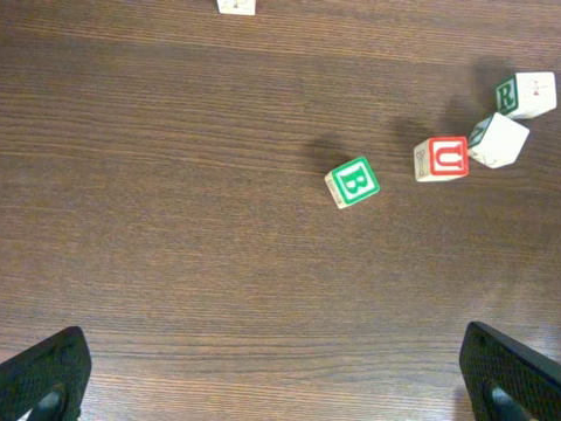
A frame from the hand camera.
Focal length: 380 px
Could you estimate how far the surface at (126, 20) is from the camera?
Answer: About 13.0 inches
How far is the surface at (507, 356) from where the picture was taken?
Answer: About 3.1 inches
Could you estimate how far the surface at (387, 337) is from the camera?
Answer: About 12.4 inches
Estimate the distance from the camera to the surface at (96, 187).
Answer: About 12.5 inches
